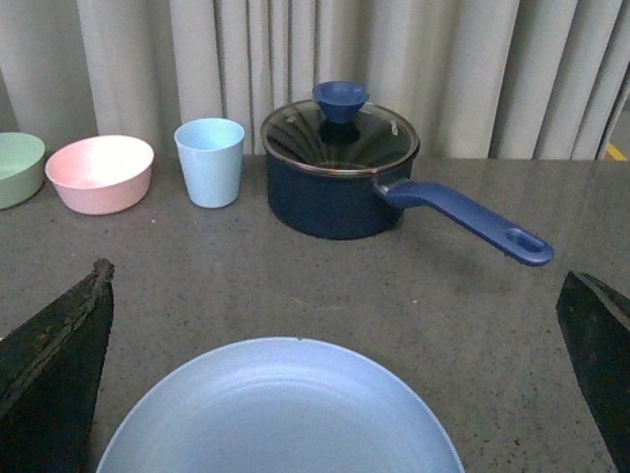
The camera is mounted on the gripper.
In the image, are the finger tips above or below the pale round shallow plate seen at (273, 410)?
Above.

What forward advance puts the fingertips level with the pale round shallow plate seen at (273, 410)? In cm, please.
16.6 centimeters.

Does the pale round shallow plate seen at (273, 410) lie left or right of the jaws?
Left.

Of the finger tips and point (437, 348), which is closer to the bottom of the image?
Point (437, 348).

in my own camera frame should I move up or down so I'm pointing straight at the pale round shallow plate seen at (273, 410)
Down.

